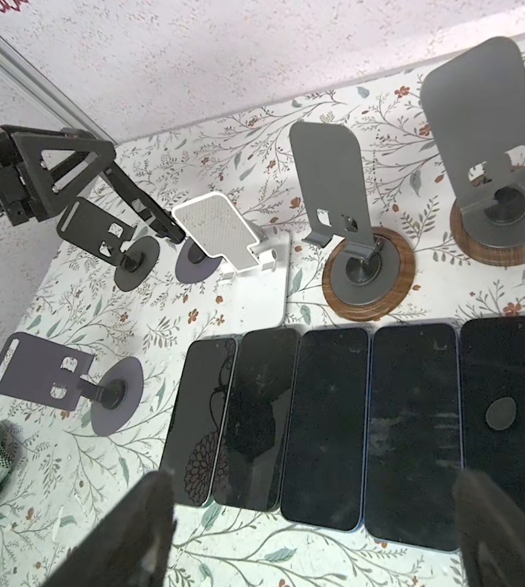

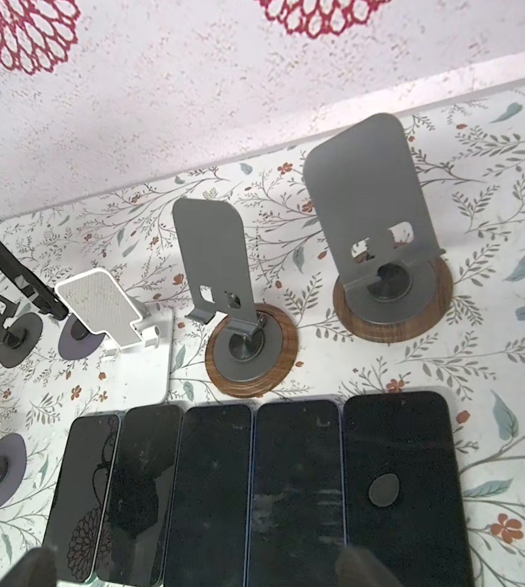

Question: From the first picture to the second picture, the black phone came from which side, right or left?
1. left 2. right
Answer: 2.

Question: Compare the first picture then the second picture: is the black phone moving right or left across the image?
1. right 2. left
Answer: 2.

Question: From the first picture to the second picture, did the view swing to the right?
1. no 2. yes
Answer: 2.

